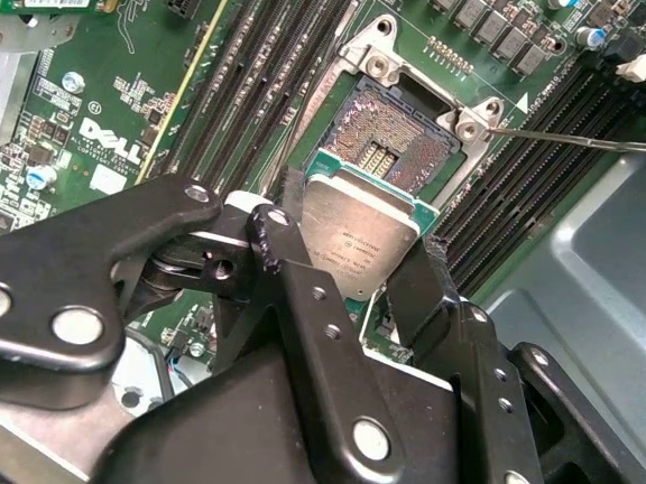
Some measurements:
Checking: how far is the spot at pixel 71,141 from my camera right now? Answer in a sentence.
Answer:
The depth of the spot at pixel 71,141 is 0.187 metres.
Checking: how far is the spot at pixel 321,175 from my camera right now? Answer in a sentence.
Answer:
The depth of the spot at pixel 321,175 is 0.142 metres.
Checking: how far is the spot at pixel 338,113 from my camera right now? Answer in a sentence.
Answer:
The depth of the spot at pixel 338,113 is 0.182 metres.
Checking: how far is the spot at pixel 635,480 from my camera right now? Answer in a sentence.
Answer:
The depth of the spot at pixel 635,480 is 0.086 metres.
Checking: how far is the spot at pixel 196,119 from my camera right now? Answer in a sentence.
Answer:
The depth of the spot at pixel 196,119 is 0.181 metres.
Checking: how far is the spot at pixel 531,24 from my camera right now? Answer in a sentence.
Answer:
The depth of the spot at pixel 531,24 is 0.168 metres.
